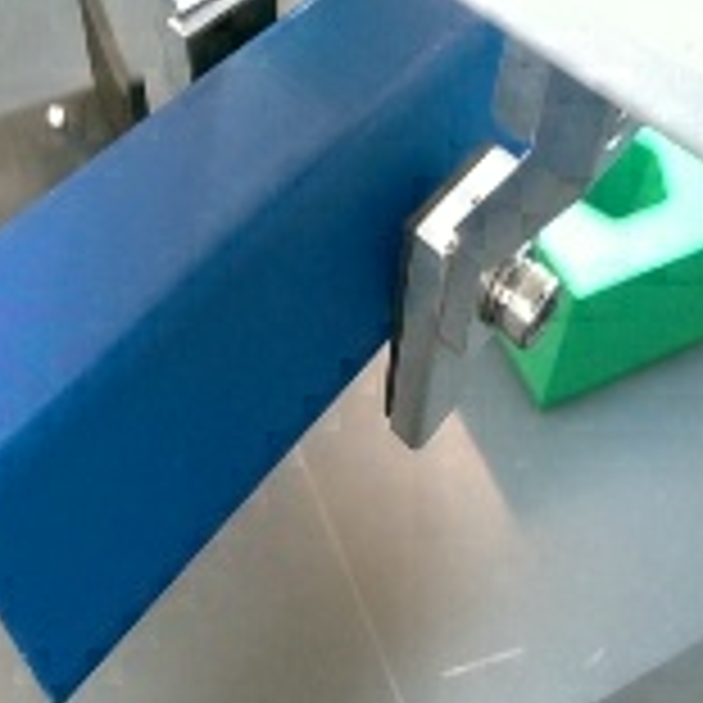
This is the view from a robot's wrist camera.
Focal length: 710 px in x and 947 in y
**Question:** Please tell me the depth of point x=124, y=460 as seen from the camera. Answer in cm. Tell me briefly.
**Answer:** The distance from the camera to point x=124, y=460 is 9.3cm.

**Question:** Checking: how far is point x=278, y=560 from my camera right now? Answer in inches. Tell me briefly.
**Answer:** The z-distance from the camera to point x=278, y=560 is 10.0in.

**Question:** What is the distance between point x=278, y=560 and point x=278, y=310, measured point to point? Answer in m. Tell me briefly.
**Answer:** Between point x=278, y=560 and point x=278, y=310, the distance is 0.158m.

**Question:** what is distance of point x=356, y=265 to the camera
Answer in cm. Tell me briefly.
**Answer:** Point x=356, y=265 has a depth from the camera of 12.0cm.

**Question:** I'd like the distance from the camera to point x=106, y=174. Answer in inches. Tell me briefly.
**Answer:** In this image, the depth of point x=106, y=174 is roughly 4.2in.

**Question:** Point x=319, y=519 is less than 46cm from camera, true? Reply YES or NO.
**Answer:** YES

